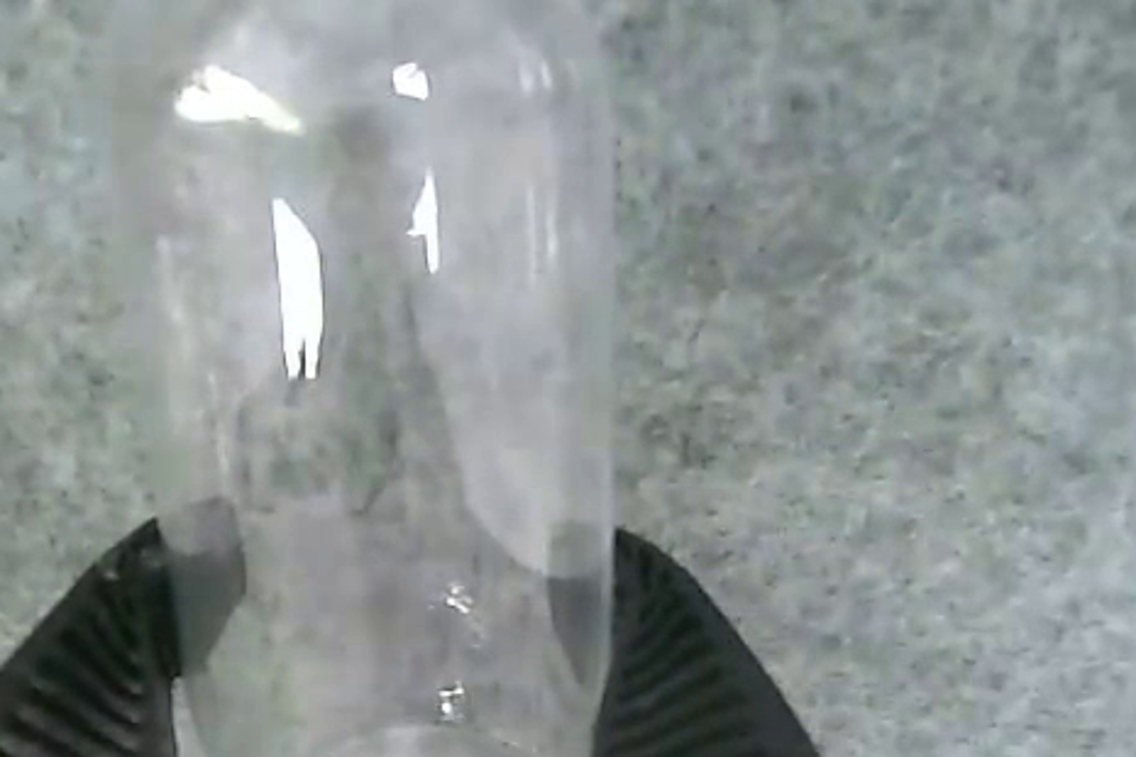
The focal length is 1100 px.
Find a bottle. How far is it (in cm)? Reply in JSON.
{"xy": [362, 120], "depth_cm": 10.1}
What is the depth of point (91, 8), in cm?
10.6
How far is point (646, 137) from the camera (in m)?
0.114
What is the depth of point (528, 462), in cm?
11.5
